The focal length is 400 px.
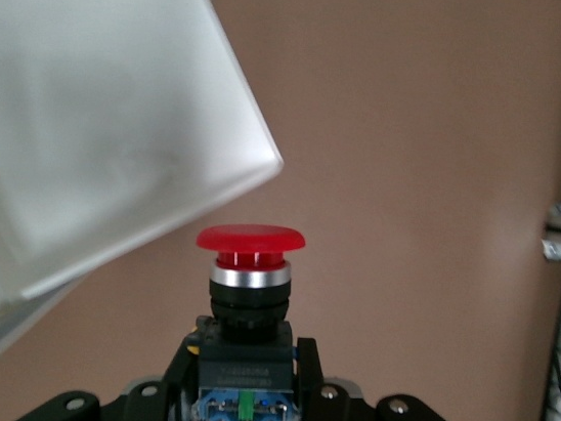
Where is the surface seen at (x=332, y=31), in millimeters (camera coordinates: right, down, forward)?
(61, -213, 473)

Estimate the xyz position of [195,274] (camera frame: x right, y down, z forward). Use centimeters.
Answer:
(-10.4, 7.8, 48.2)

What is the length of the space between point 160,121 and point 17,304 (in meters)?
0.167

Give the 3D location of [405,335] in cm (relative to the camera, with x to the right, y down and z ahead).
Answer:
(16.8, 16.8, 52.8)

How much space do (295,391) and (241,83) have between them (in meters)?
0.255

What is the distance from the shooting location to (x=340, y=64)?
1.570 feet

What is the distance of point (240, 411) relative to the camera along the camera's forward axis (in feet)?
0.427

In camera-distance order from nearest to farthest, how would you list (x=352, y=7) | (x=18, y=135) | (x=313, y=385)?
(x=313, y=385) < (x=18, y=135) < (x=352, y=7)

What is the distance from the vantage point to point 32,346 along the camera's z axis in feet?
1.527

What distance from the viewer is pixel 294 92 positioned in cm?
47.5

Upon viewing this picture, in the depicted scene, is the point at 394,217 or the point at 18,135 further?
the point at 394,217

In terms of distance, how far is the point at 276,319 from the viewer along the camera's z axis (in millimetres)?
135

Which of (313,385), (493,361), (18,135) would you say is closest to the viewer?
(313,385)

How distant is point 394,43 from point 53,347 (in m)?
0.554

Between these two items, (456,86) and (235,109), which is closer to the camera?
(235,109)

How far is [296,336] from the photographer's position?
1.667ft

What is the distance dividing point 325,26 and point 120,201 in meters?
0.317

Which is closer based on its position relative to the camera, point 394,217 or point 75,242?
point 75,242

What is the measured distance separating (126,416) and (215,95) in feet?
0.865

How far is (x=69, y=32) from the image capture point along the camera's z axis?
302 millimetres

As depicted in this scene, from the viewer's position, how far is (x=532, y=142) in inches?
20.64

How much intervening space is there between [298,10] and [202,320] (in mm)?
422

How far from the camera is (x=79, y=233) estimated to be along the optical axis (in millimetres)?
314
